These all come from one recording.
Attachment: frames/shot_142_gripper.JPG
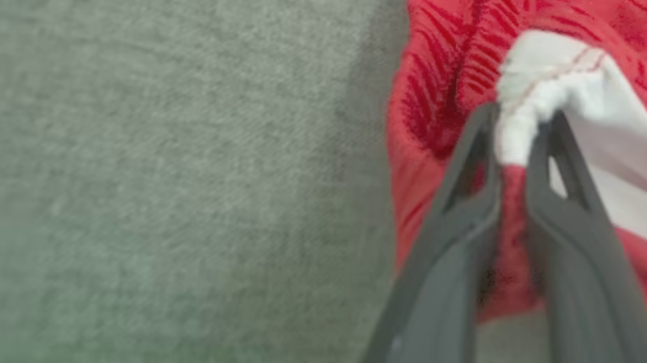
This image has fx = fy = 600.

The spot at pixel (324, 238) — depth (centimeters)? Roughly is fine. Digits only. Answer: 12
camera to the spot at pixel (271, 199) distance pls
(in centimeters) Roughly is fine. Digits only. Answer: 12
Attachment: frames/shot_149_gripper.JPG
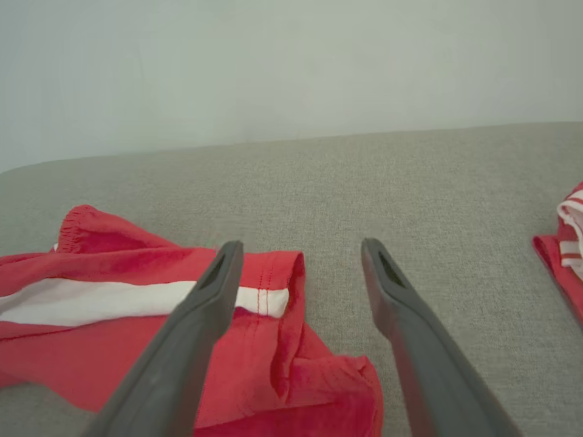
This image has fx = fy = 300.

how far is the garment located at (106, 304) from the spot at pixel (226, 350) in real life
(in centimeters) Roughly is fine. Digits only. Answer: 9
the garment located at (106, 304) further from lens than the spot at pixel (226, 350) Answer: yes
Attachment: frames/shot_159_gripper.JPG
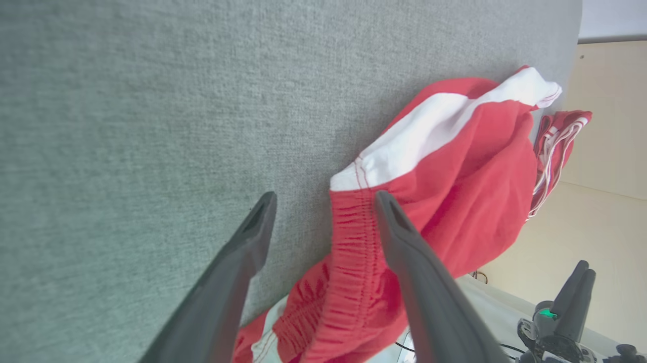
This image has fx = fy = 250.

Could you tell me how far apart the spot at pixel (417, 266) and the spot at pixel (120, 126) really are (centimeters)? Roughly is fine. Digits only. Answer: 10
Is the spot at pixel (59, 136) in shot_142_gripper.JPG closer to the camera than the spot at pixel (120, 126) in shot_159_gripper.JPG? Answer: no
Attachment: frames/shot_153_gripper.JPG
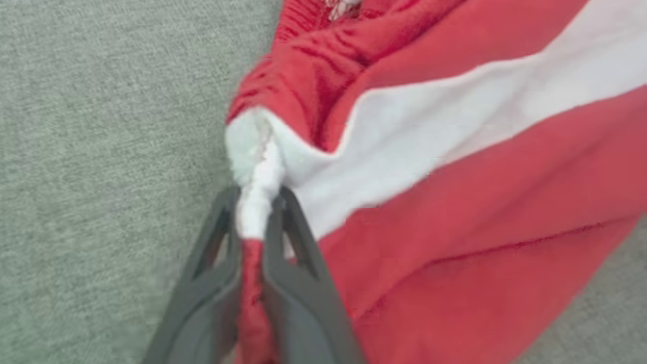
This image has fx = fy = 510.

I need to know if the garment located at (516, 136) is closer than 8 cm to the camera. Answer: no
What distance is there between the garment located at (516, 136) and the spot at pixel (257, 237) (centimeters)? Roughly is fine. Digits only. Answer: 8
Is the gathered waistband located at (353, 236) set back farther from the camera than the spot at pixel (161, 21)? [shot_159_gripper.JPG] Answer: yes
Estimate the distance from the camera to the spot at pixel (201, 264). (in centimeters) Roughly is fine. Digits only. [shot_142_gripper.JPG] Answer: 12
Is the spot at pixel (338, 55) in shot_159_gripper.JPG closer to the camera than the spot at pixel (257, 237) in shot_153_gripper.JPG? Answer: no
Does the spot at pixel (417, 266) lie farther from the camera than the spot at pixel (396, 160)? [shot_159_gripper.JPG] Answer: no
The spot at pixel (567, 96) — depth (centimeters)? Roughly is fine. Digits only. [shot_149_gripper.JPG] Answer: 44
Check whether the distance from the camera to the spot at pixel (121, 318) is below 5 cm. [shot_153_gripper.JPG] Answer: no
